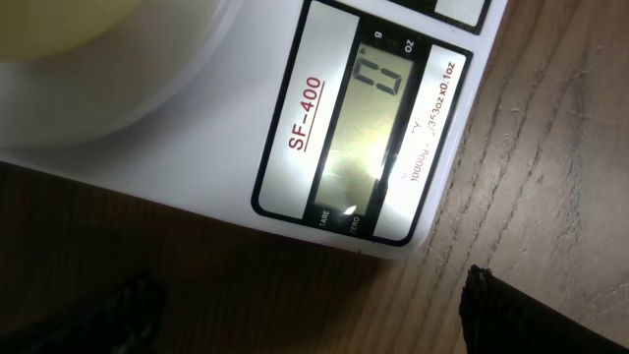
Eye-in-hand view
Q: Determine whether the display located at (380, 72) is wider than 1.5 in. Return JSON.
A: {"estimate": false}
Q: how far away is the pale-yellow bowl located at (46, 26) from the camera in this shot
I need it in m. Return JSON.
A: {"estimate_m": 0.075}
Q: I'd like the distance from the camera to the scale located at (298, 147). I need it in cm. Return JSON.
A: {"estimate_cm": 9.9}
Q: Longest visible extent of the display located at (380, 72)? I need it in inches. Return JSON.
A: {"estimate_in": 2.1}
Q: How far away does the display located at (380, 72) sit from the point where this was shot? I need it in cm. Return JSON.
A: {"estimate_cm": 10.0}
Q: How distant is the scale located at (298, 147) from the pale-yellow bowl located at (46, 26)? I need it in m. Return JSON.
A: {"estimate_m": 0.069}
